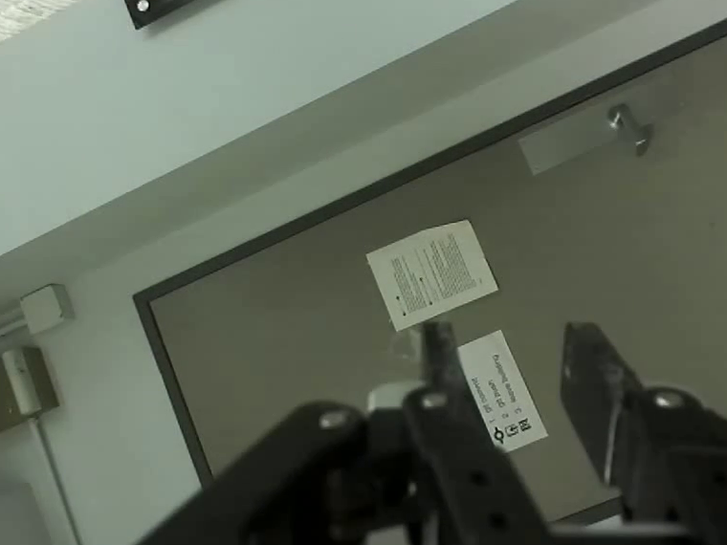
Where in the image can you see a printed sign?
(511, 391)

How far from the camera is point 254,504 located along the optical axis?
0.099m

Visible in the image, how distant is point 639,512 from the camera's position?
119 millimetres

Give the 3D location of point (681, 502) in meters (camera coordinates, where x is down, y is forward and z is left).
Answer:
(0.031, 0.094, -0.043)

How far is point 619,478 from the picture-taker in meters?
0.134

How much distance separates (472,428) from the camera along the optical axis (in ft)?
0.386

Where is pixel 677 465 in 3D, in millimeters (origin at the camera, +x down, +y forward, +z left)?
(28, 100, -45)

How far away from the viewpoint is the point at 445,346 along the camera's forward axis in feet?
0.498

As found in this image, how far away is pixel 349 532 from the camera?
0.120 meters

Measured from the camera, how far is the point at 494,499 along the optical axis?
0.093 meters

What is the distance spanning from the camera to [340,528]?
12.0cm

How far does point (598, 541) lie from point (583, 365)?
63mm
